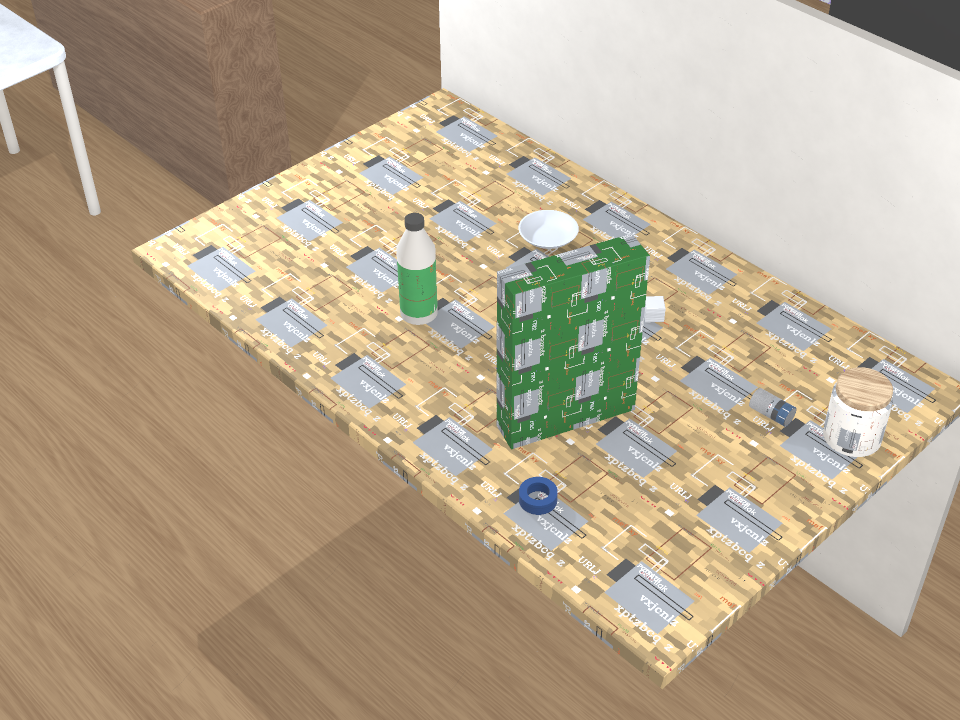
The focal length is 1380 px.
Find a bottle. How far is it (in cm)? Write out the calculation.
Pixel: (416, 273)
Endpoints: (398, 270), (435, 267)
Apparent size = sqrt((435 - 398)^2 + (270 - 267)^2) = 37 px
Actual size ≈ 5.7 cm
Distance from the camera = focal length * actual size / apparent size = 1380 * 5.7 / 37 = 212.6 cm
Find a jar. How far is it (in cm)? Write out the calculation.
Pixel: (858, 412)
Endpoints: (847, 455), (869, 368)
Apparent size = sqrt((869 - 847)^2 + (455 - 368)^2) = 90 px
Actual size ≈ 12.9 cm
Distance from the camera = focal length * actual size / apparent size = 1380 * 12.9 / 90 = 197.8 cm
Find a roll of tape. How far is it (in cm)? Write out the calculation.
Pixel: (538, 487)
Endpoints: (519, 496), (557, 496)
Apparent size = 557 - 519 = 38 px
Actual size ≈ 5.3 cm
Distance from the camera = focal length * actual size / apparent size = 1380 * 5.3 / 38 = 192.5 cm
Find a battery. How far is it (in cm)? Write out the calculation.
Pixel: (772, 407)
Endpoints: (752, 395), (792, 418)
Apparent size = sqrt((792 - 752)^2 + (418 - 395)^2) = 46 px
Actual size ≈ 6.7 cm
Distance from the camera = focal length * actual size / apparent size = 1380 * 6.7 / 46 = 201.0 cm
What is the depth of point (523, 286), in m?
1.808
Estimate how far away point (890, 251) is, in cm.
207.8
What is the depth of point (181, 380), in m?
3.009
